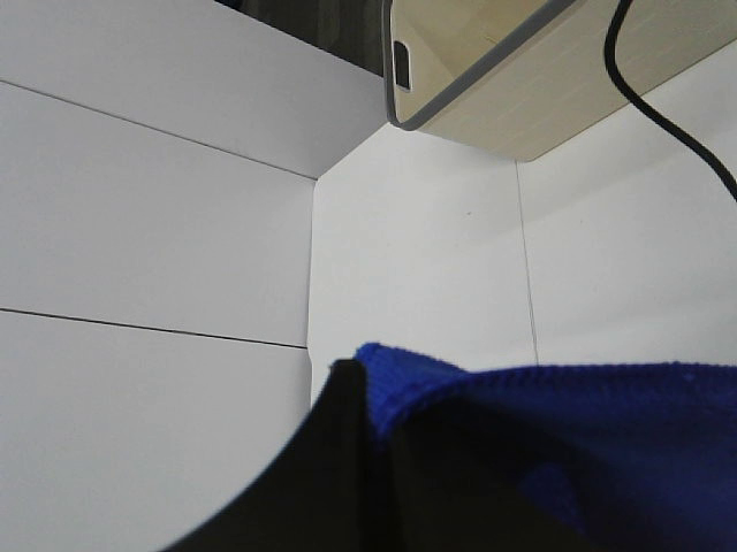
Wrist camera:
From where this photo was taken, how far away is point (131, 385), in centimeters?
~99.1 centimeters
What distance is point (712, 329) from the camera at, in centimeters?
~54.4 centimeters
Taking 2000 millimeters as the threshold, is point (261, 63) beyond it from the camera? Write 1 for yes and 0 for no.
0
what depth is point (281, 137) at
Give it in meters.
~1.316 meters
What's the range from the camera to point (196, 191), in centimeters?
~115.3 centimeters
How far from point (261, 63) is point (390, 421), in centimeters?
~133.8 centimeters
